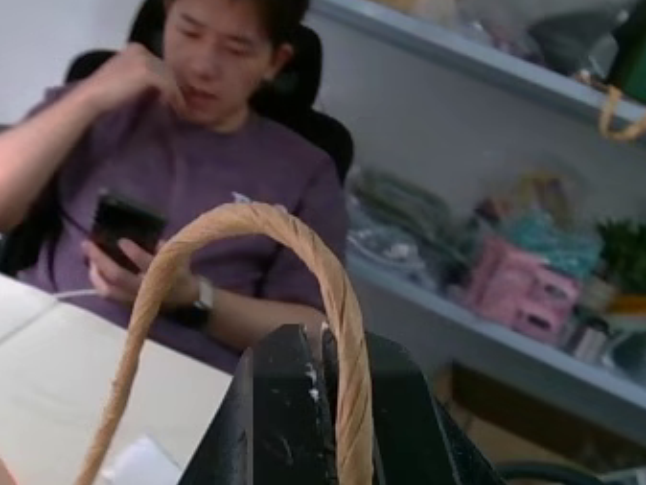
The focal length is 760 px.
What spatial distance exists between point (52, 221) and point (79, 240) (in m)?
0.07

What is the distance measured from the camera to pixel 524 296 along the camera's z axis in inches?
59.24

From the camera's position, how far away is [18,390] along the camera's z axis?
1.585 ft

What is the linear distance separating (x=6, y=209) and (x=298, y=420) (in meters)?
0.99

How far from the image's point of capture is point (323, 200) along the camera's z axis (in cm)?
107.5

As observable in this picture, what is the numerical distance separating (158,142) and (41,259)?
0.23 meters

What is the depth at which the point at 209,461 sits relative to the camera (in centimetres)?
6.7

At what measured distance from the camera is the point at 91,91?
0.95 meters

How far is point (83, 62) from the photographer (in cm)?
110.7

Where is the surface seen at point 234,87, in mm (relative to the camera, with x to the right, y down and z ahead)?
(-115, -198, 974)

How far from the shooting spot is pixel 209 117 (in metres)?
1.02

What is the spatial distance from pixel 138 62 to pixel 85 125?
0.11m

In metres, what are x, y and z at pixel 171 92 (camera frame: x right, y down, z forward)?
(-0.198, -0.194, 0.978)

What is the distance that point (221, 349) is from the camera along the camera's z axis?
943 millimetres

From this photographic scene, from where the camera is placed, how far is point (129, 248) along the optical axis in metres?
0.83

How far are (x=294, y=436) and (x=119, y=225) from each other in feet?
2.56

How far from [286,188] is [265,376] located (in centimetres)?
98.3

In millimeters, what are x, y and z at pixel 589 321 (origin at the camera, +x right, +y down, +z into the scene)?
(520, 158, 1539)
